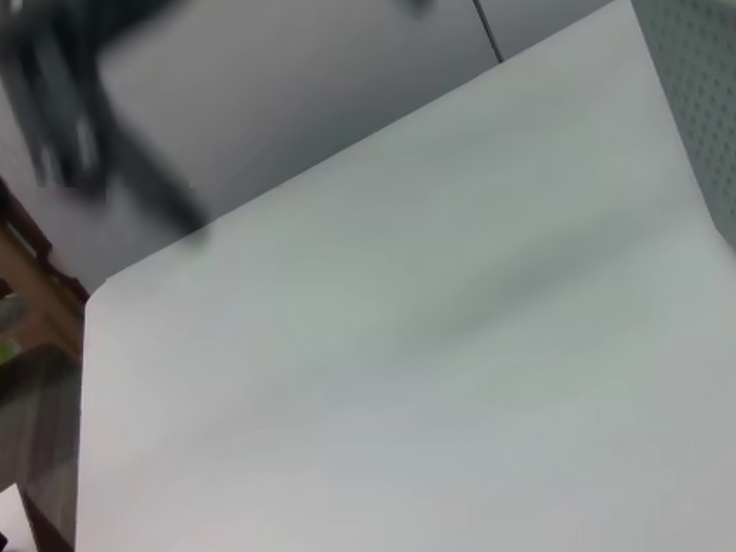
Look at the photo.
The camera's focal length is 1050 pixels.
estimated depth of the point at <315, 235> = 68.1 centimetres.
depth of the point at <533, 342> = 48.0 centimetres.
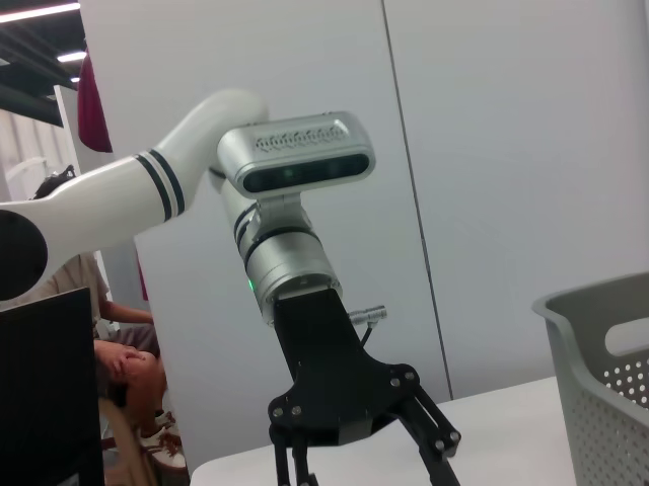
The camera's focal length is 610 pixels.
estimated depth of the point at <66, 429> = 81.2 centimetres.
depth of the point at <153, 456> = 226.2 centimetres.
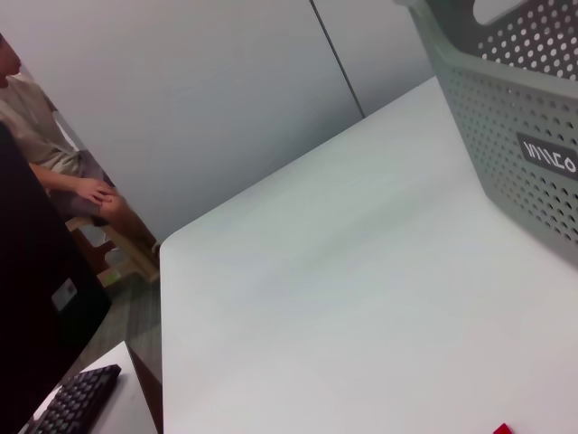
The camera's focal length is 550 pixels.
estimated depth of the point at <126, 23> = 73.7 centimetres.
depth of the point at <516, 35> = 47.3 centimetres.
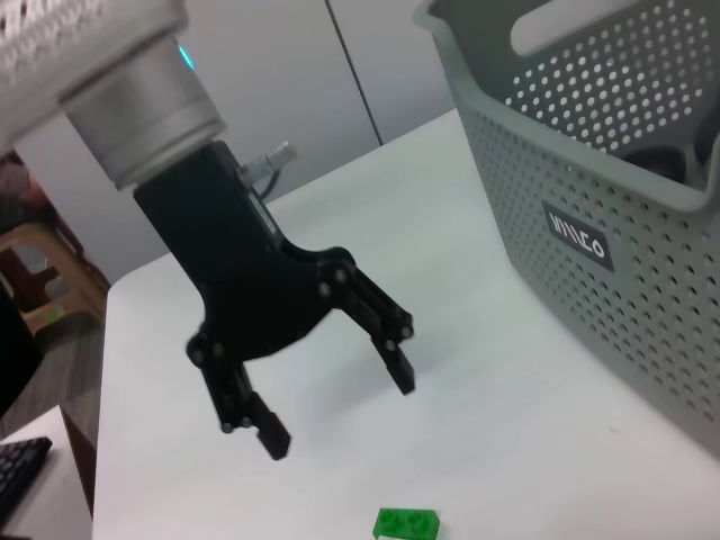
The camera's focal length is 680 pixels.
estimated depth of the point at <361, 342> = 50.1 centimetres.
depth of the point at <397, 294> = 53.4 centimetres.
